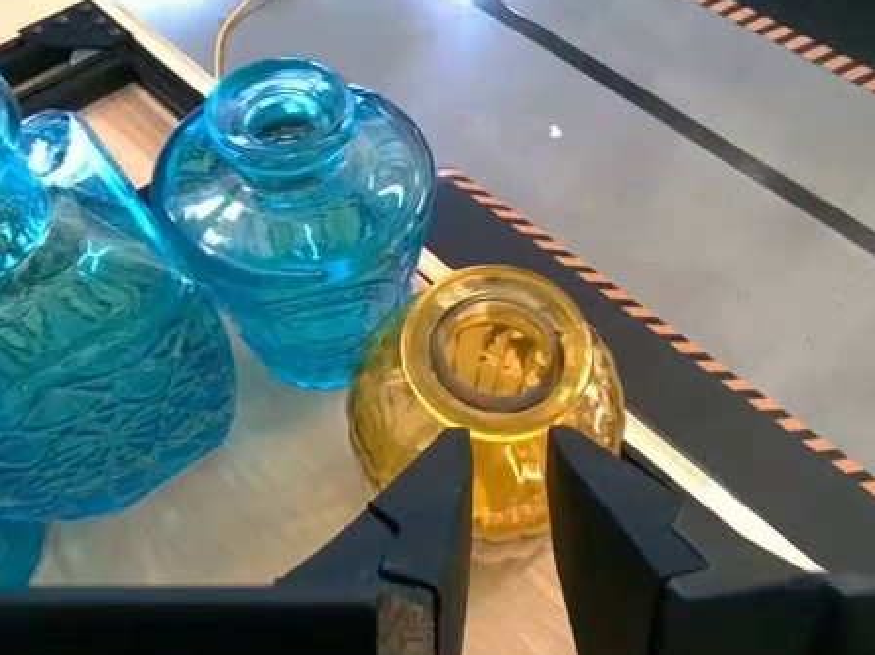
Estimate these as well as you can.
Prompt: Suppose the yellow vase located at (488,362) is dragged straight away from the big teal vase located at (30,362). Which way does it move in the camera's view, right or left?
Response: right

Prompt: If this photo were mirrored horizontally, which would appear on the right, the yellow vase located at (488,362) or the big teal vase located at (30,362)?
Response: the big teal vase

